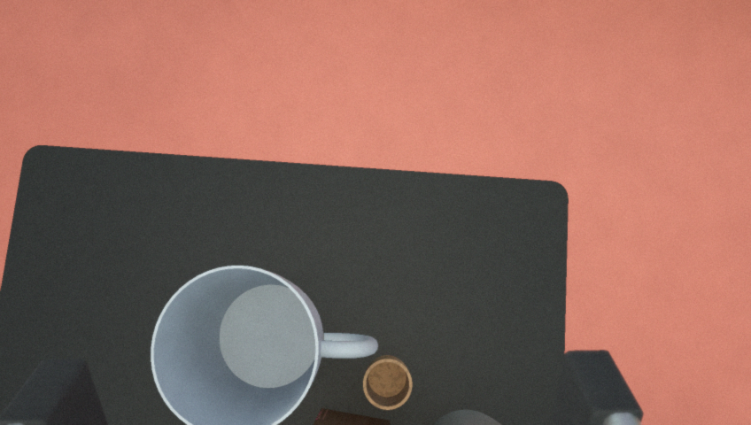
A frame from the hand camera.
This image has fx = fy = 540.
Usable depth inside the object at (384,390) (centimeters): 2.8
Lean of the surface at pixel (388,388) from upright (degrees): 90
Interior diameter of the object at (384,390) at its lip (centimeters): 2.9
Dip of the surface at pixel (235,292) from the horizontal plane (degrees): 82
